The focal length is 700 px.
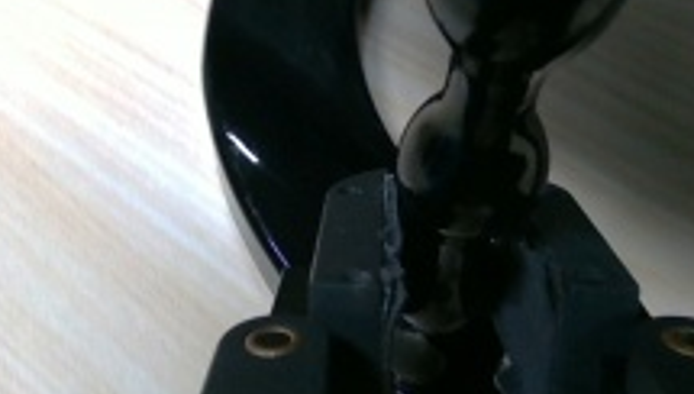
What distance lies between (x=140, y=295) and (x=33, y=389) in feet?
0.088

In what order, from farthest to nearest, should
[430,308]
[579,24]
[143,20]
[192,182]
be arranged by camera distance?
1. [143,20]
2. [192,182]
3. [430,308]
4. [579,24]

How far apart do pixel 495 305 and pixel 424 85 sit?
9.9 centimetres

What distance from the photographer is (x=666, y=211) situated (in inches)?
6.42

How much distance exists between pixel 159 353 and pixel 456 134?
93 millimetres

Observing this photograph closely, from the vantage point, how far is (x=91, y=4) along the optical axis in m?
0.201

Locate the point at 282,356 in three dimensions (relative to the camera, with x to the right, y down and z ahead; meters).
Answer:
(-0.006, 0.016, 0.070)

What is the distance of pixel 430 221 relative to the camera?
0.285ft

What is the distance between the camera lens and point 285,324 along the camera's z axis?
0.245 feet

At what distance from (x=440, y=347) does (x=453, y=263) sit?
0.086ft

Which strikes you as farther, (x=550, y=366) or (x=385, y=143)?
(x=385, y=143)

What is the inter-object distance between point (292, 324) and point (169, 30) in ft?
0.463

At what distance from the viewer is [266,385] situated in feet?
0.214

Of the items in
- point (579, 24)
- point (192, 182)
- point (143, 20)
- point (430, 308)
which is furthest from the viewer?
point (143, 20)

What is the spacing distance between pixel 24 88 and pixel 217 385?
0.480ft

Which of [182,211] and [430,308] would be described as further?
[182,211]

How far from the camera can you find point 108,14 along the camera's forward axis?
199 mm

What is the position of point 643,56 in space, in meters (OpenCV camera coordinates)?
(0.082, -0.039, 0.190)

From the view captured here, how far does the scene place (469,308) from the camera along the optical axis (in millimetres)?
95

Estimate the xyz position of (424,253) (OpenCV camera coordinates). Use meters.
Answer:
(0.010, 0.007, 0.091)

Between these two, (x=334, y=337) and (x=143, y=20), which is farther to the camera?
(x=143, y=20)

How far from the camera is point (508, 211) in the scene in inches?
3.33

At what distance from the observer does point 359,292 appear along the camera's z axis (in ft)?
0.254
